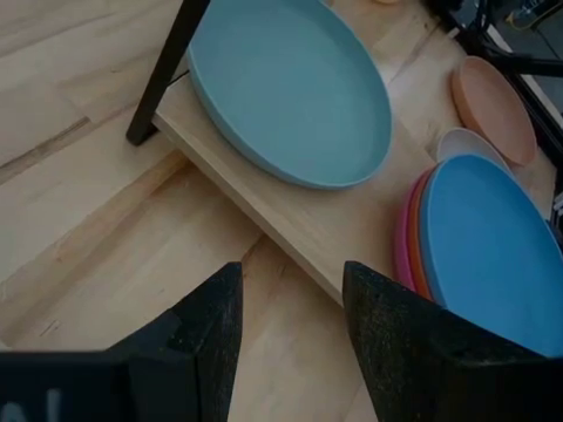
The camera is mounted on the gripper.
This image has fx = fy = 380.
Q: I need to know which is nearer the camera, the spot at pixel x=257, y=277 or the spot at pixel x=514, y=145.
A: spot at pixel x=257, y=277
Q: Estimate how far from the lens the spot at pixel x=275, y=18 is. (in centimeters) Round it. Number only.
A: 31
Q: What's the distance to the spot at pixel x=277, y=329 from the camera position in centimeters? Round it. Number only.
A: 27
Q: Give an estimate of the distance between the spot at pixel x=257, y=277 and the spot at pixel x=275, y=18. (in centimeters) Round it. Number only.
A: 21
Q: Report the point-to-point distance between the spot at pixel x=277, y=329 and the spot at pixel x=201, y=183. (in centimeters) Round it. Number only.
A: 12
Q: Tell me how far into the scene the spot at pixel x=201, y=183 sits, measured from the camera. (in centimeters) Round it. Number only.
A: 27
